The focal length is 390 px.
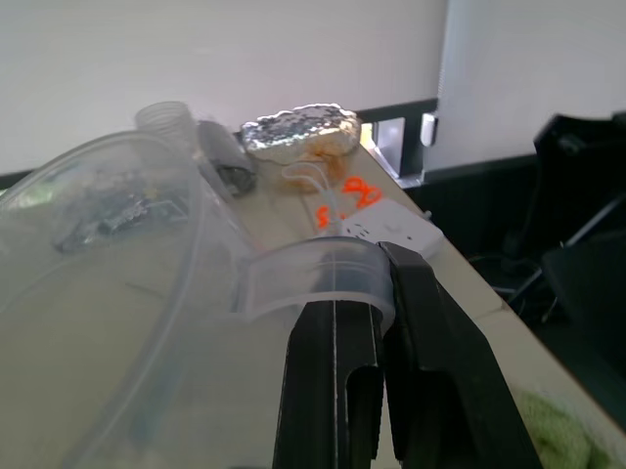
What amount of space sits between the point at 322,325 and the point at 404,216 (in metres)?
0.39

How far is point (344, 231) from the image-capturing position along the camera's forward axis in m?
0.42

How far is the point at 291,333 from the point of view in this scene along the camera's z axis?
65mm

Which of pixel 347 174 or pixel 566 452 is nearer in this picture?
pixel 566 452

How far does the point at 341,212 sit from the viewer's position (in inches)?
17.68

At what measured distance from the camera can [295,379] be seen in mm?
60

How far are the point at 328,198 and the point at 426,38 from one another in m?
0.49

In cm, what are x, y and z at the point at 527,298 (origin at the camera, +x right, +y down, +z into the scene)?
(46.2, 13.7, 80.6)

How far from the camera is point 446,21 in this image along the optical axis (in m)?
0.75

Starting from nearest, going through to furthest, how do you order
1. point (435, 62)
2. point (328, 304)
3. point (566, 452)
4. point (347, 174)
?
point (328, 304)
point (566, 452)
point (347, 174)
point (435, 62)

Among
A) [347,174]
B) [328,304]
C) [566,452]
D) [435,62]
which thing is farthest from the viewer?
[435,62]

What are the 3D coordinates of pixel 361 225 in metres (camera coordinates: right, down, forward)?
(0.058, -0.009, 0.423)

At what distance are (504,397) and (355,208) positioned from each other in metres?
0.40

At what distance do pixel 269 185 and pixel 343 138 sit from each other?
124 mm

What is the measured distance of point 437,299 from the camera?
0.07 meters

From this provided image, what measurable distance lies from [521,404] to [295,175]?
0.35 meters

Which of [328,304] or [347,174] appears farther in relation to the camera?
[347,174]

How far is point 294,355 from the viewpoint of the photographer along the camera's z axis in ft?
0.20

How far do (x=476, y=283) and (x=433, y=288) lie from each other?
355 mm

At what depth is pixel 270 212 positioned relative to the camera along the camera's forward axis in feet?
1.56

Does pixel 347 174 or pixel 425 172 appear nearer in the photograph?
pixel 347 174

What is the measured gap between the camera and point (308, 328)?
65 millimetres

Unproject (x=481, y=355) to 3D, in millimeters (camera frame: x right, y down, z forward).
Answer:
(28, 20, 62)
